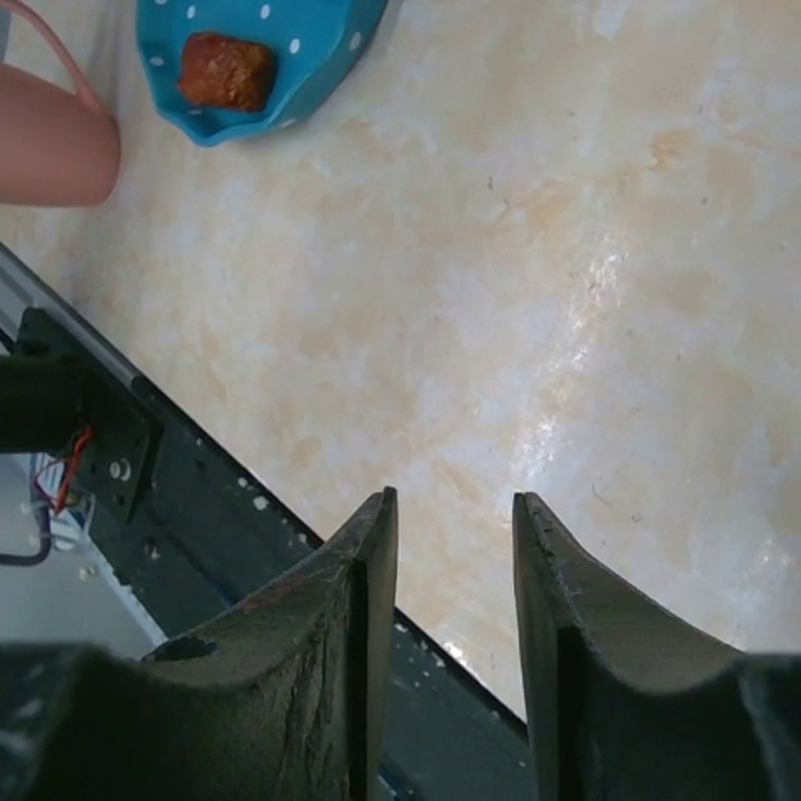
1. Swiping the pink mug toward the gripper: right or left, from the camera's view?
right
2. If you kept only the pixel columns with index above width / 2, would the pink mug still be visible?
no
